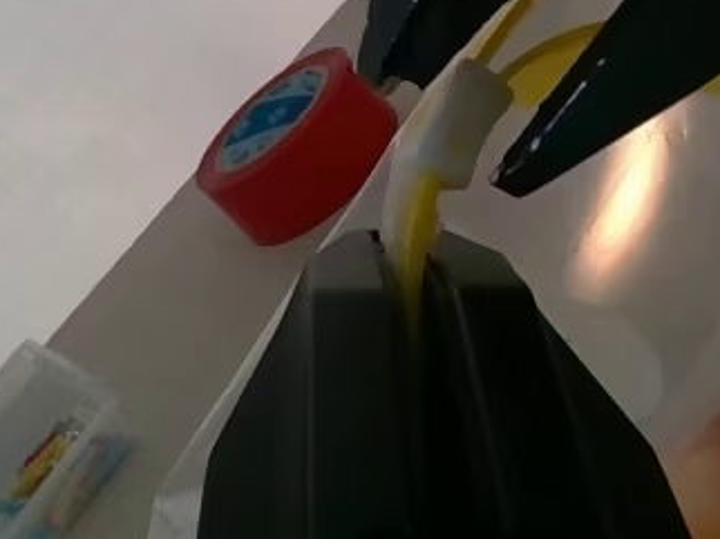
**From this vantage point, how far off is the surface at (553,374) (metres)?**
0.071

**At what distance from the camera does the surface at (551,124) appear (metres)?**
0.084

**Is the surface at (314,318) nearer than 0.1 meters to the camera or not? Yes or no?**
Yes.

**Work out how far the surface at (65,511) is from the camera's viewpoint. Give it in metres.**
0.444

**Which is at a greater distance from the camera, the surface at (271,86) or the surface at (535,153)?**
surface at (271,86)

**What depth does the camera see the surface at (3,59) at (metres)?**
0.806

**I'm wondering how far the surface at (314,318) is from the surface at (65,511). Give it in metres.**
0.414

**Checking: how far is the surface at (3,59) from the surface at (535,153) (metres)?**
0.822

